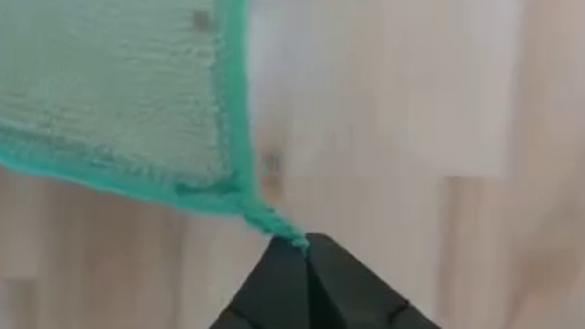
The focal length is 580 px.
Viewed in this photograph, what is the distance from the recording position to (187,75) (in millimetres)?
136

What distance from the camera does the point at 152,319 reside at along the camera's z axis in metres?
0.143

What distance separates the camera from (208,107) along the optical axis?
0.457 ft

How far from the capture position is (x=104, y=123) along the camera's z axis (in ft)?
0.430

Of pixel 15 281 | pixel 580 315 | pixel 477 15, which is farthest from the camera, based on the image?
pixel 580 315

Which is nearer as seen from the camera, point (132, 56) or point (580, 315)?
point (132, 56)

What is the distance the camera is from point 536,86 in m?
0.173

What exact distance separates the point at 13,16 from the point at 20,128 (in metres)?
0.025

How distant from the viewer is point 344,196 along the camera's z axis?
0.514ft

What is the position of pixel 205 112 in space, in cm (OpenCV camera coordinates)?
(-2.1, -1.3, 13.9)

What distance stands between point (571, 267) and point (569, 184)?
0.087ft

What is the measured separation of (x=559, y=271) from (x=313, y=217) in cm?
8.3

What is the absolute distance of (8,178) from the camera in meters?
0.126

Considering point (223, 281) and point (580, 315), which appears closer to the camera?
point (223, 281)

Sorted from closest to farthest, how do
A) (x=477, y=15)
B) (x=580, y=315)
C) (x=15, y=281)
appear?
(x=15, y=281) < (x=477, y=15) < (x=580, y=315)

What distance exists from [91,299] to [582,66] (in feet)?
0.500

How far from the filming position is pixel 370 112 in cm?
15.6

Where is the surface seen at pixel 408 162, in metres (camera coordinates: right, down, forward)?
(0.031, -0.001, 0.162)

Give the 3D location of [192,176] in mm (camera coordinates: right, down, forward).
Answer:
(-25, 3, 141)

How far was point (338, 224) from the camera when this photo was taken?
0.157 meters

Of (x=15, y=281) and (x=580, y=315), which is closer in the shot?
(x=15, y=281)

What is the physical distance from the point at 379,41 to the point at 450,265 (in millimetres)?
67
